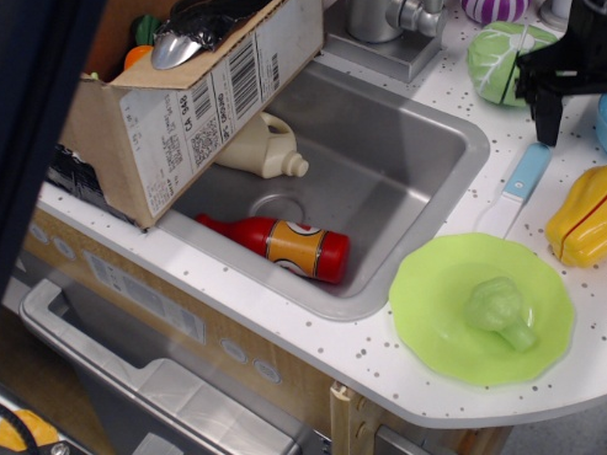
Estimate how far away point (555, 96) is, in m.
0.452
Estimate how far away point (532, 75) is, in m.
0.469
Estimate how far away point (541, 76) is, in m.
0.454
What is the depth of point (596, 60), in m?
0.437
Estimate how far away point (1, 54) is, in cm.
14.6
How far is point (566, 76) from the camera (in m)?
0.464
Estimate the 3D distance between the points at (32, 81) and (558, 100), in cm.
35.5
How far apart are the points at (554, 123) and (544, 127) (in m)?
0.006
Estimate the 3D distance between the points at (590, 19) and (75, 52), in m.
0.335
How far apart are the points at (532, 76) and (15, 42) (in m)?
0.369
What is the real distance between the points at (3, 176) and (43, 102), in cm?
1.8
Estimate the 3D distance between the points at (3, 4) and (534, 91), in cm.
36.4
